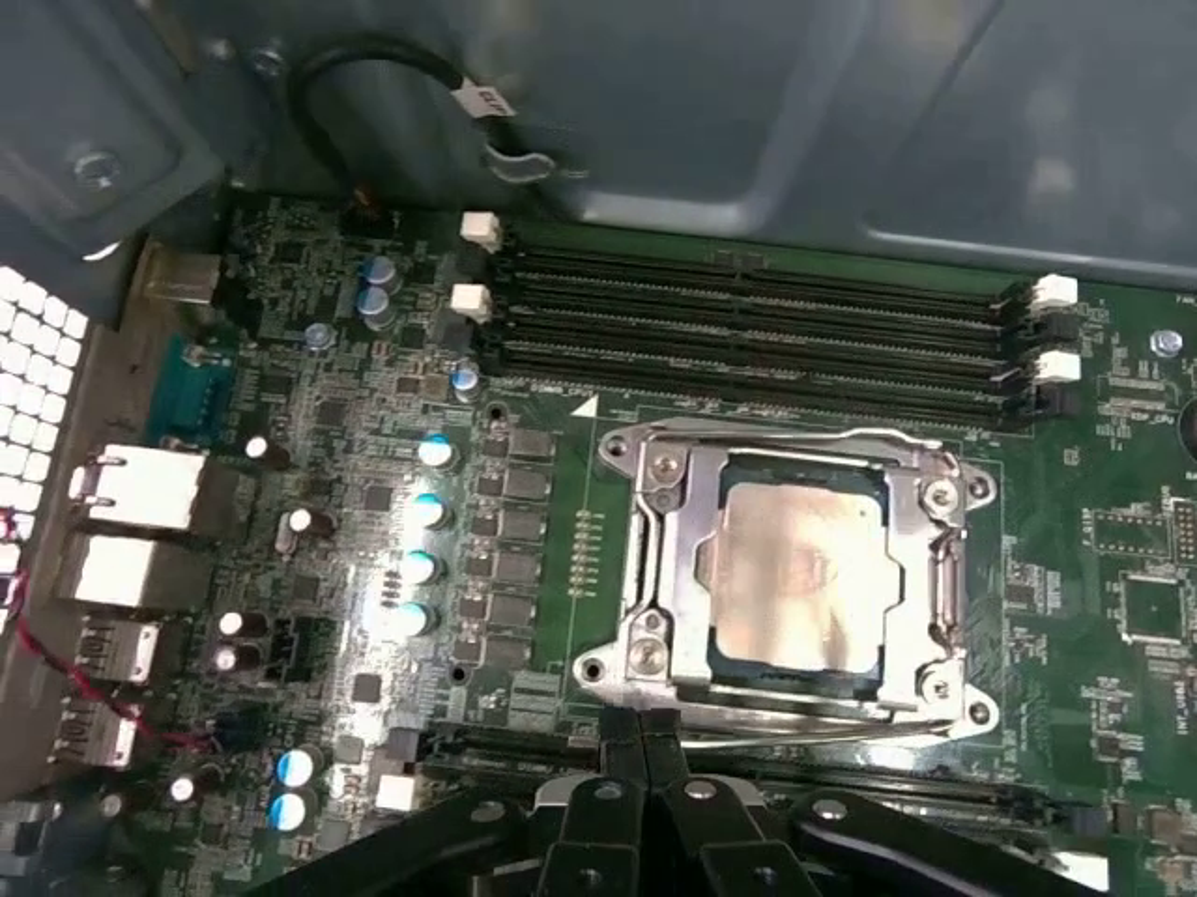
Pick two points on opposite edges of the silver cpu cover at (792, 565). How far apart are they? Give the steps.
Physical size ~ 7.3 cm
Edge pixels: (784, 732), (799, 433)
Size in pixels = sqrt((799 - 784)**2 + (732 - 433)**2) = 299 px
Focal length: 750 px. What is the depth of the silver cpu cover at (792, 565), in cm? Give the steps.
Distance = focal length * physical size / size in pixels = 750 * 7.3 / 299 = 18.3 cm
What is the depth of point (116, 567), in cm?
15.5
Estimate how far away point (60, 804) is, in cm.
15.7
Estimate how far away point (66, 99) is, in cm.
12.2
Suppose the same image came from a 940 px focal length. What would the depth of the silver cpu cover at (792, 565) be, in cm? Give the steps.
Distance = focal length * physical size / size in pixels = 940 * 7.3 / 299 = 22.9 cm
